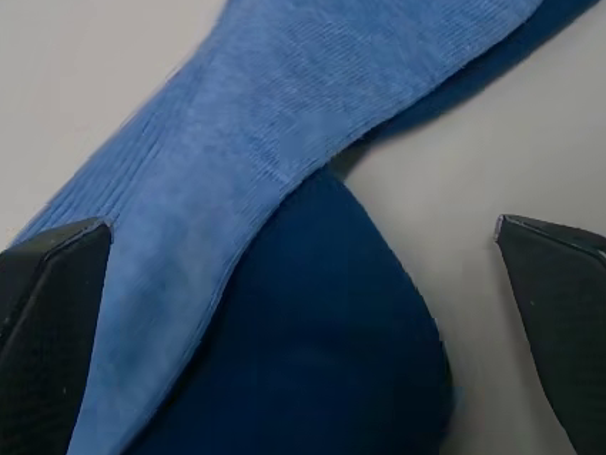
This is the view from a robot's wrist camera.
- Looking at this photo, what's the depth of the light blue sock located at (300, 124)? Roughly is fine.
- About 11 centimeters.
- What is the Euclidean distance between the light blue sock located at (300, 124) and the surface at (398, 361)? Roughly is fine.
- I get 5 centimeters.
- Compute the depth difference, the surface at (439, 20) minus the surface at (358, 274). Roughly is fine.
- The surface at (439, 20) sits 3 centimeters further back.
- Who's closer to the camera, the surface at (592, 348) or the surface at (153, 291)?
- Pretty sure it's the surface at (592, 348).
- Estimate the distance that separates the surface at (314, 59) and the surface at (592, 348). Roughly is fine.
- About 7 centimeters apart.
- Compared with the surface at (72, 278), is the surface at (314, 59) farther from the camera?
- Yes.
